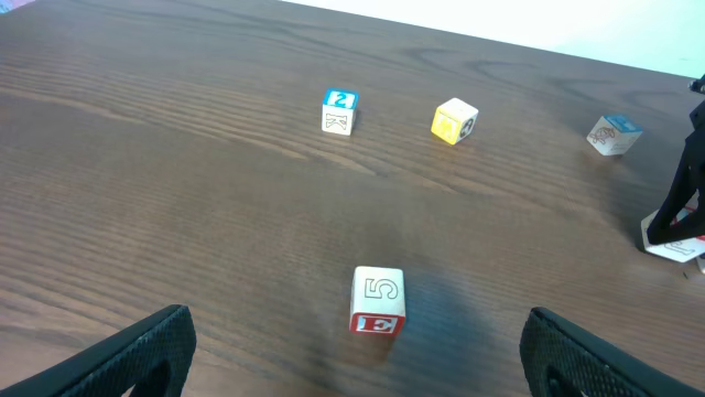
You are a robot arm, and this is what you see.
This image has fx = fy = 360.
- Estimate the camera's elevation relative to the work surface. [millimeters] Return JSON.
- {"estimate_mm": 219}
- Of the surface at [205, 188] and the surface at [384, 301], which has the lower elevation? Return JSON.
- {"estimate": "surface at [205, 188]"}
